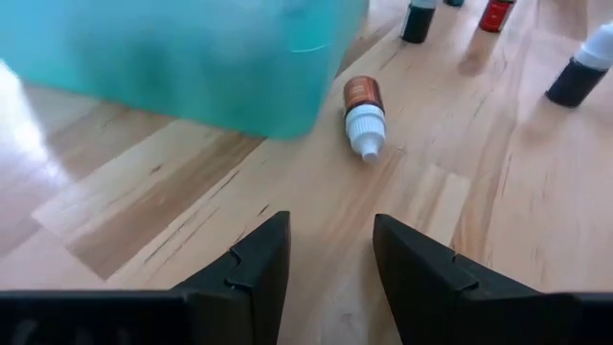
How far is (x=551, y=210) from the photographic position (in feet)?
0.431

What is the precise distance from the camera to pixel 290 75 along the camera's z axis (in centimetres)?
11.5

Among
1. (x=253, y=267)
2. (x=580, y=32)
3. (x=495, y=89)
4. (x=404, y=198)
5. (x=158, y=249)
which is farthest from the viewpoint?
(x=580, y=32)

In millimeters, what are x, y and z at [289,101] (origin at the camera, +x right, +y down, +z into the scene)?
(-8, -30, 125)

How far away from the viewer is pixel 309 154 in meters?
0.140

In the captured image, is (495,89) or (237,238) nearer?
(237,238)

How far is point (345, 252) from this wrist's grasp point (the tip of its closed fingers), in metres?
0.009

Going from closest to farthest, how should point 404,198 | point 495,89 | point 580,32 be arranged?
point 404,198 → point 495,89 → point 580,32

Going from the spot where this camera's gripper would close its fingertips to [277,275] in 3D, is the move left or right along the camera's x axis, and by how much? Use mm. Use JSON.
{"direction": "left", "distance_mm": 18}

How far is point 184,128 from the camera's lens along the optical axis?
0.142m

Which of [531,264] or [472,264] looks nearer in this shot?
[472,264]

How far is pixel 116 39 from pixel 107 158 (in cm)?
4.7

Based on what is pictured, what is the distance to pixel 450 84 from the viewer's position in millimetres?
193

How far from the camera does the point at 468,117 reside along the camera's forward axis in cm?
17.1

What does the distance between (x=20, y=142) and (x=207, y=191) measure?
8.4 cm

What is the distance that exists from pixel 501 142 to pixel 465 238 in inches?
2.78

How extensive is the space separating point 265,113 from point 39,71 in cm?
11.4

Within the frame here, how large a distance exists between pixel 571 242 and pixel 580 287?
0.063ft

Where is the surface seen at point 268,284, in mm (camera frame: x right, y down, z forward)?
(-9, 25, 71)

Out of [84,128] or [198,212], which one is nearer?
[198,212]

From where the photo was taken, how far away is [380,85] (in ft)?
0.606

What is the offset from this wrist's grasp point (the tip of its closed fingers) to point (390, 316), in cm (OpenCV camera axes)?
(1.5, 2.5, -1.3)

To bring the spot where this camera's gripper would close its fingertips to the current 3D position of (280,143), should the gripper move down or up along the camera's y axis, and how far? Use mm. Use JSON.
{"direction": "up", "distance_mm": 34}

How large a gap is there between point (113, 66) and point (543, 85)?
249 mm

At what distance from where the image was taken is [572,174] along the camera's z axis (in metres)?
0.147

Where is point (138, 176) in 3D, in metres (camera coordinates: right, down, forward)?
(-0.068, 0.000, 0.122)

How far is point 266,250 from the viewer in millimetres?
75
